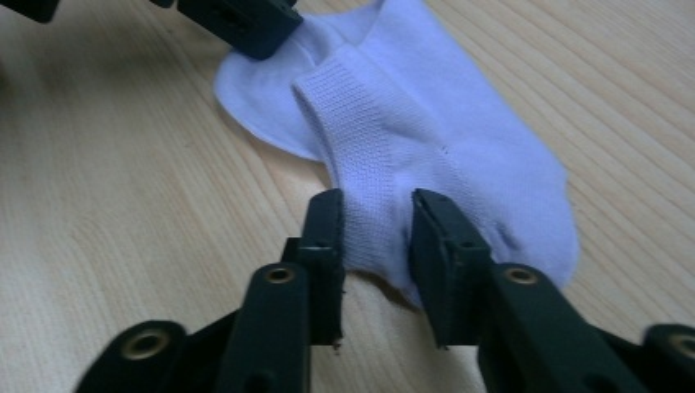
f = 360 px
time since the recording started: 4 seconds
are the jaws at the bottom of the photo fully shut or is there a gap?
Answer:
they're partly open, with a gap between them.
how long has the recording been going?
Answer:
4 seconds
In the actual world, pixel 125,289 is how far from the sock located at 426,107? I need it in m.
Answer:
0.107
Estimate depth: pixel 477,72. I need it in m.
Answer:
0.119
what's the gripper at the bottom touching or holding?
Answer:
it's at the ribbed cuff of a light purple sock, which sits between its jaws.
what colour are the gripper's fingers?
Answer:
the gripper's fingers are black.
